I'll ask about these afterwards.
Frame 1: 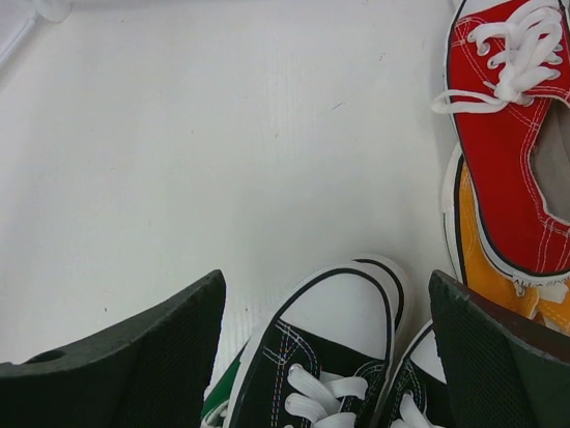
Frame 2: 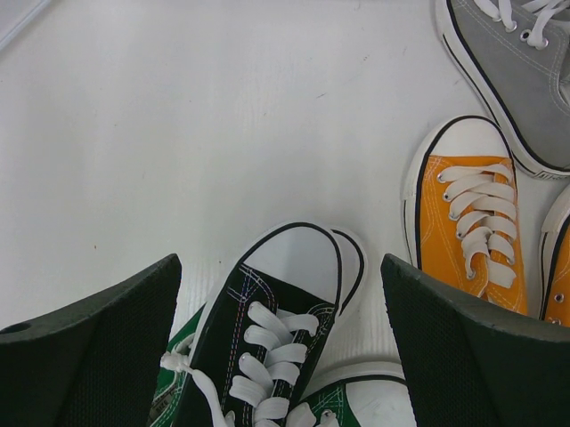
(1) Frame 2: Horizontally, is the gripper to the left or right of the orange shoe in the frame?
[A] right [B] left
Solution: B
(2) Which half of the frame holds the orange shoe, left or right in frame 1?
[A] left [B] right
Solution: B
